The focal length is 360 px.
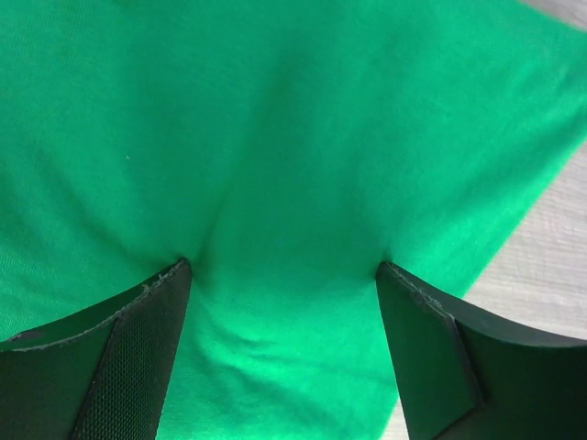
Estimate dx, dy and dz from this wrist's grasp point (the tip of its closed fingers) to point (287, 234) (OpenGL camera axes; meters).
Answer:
(0.000, 0.013, -0.012)

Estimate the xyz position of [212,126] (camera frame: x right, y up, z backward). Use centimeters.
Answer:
(-3.2, 3.8, -14.1)

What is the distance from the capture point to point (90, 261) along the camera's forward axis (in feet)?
0.481

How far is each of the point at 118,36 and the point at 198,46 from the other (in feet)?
0.088

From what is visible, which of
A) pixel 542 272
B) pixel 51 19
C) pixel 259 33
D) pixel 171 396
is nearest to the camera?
pixel 51 19

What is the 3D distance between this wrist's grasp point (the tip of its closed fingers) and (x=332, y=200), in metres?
0.036

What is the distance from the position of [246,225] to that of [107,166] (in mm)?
59

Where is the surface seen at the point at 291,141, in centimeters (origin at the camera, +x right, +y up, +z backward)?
(-0.1, 3.3, -14.9)

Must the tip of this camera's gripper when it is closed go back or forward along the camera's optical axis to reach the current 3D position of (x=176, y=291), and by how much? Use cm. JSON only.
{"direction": "back", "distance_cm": 2.4}

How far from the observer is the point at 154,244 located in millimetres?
150

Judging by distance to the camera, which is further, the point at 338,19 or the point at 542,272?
the point at 542,272

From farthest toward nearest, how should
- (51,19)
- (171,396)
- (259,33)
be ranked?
1. (171,396)
2. (259,33)
3. (51,19)

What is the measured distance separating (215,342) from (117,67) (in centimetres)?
12.0

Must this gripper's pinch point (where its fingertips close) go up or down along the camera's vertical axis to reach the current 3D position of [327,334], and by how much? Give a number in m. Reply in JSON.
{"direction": "down", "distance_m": 0.037}

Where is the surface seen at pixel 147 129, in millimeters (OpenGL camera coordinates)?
(-57, 36, -138)

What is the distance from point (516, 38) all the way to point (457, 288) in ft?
0.391

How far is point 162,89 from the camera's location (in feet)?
0.440

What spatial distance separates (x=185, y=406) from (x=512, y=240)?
183 millimetres

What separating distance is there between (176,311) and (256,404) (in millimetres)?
82

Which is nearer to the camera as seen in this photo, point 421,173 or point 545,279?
point 421,173

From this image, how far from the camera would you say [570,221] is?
193 millimetres

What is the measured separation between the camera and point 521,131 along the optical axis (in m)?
0.165

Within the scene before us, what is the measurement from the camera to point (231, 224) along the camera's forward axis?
153mm

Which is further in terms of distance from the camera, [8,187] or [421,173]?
[421,173]

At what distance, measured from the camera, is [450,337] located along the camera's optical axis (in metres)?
0.082

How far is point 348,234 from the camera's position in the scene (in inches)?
6.56

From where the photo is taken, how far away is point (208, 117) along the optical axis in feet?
0.459
